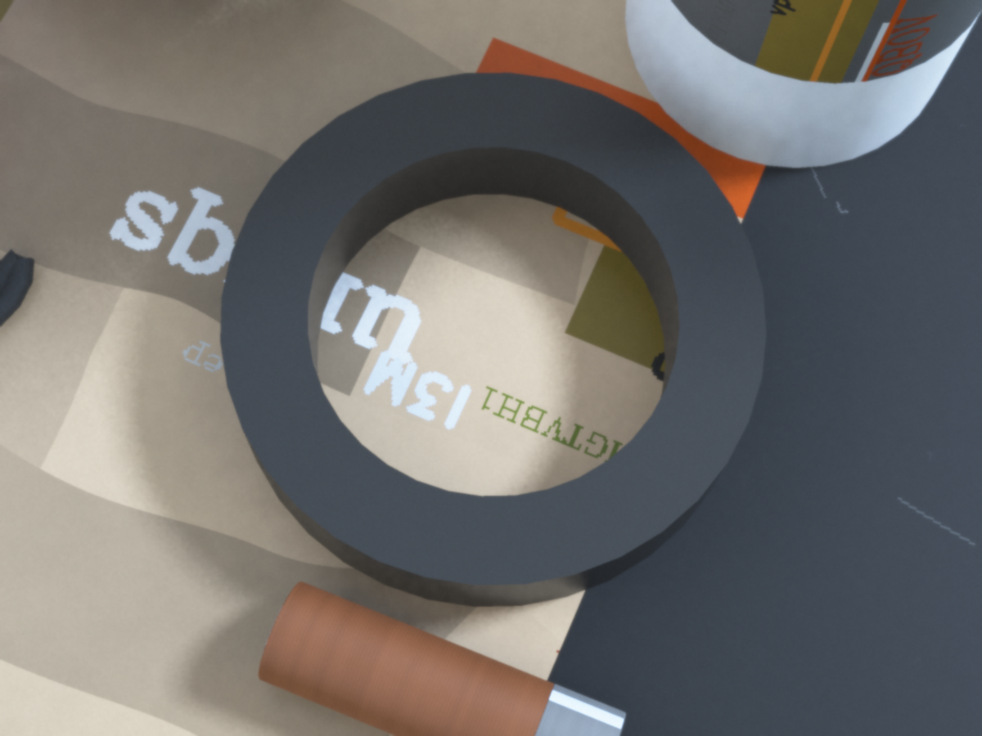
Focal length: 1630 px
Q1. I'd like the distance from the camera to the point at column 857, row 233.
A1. Roughly 367 mm.

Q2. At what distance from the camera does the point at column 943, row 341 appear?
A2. Roughly 359 mm.

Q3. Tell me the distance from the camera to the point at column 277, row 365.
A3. Roughly 328 mm.

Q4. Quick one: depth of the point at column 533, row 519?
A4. Roughly 319 mm.

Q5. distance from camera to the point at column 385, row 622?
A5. Roughly 320 mm.

